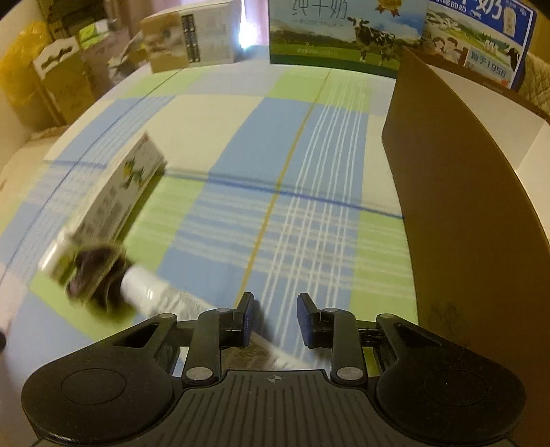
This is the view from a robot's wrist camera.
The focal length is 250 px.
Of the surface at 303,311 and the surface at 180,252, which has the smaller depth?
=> the surface at 303,311
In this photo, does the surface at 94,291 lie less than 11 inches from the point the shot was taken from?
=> yes
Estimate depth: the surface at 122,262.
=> 6.3 inches
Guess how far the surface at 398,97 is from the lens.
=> 8.0 inches
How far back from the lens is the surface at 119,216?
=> 7.7 inches
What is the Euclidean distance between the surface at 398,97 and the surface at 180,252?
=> 9.6 inches
